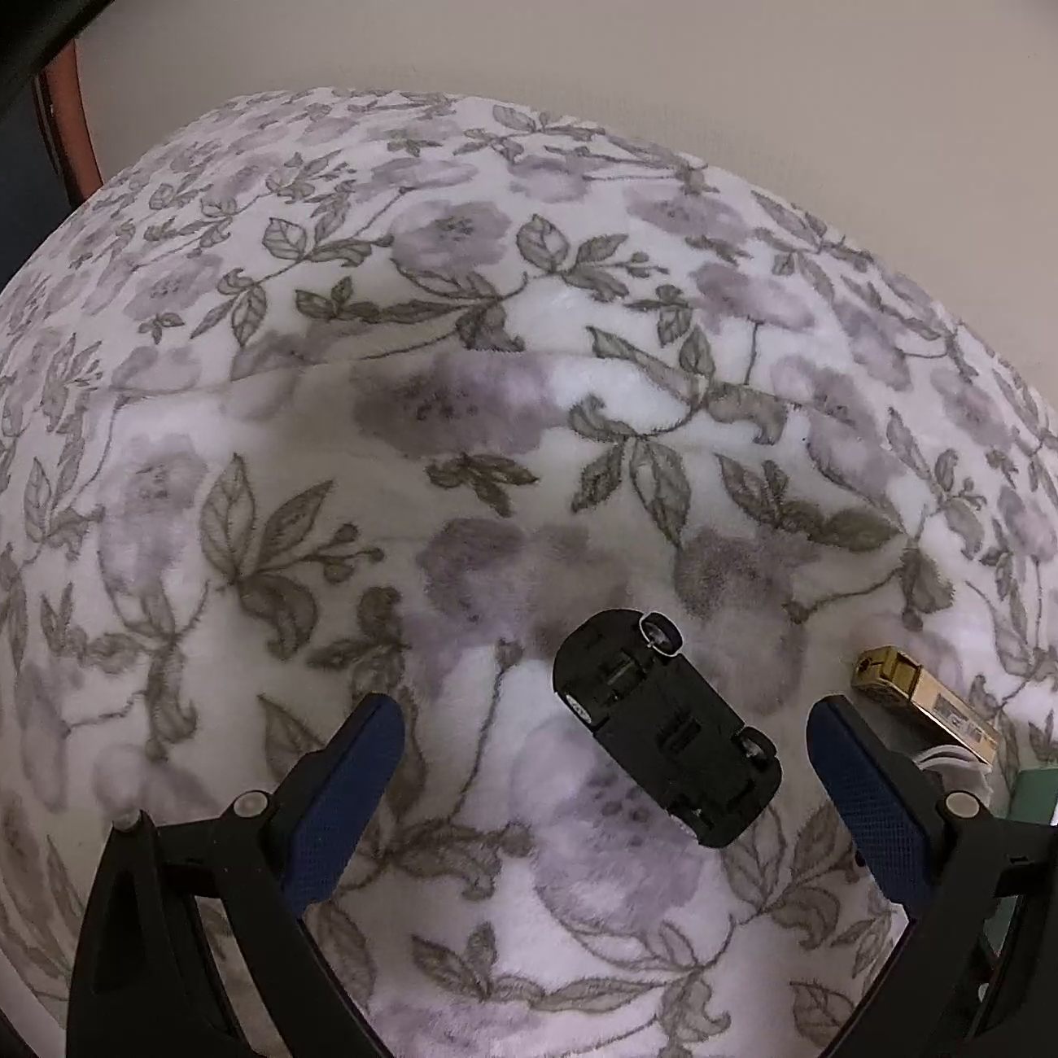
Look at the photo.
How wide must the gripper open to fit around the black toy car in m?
0.033 m

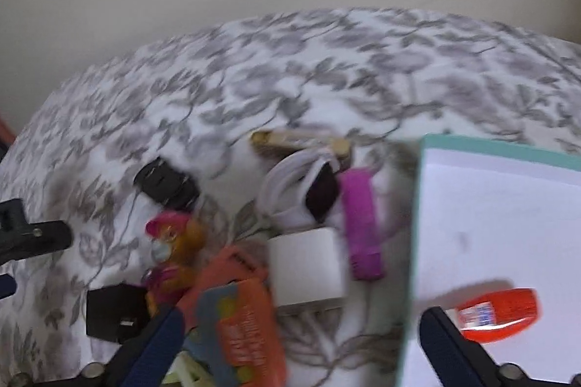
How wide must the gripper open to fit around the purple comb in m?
0.022 m

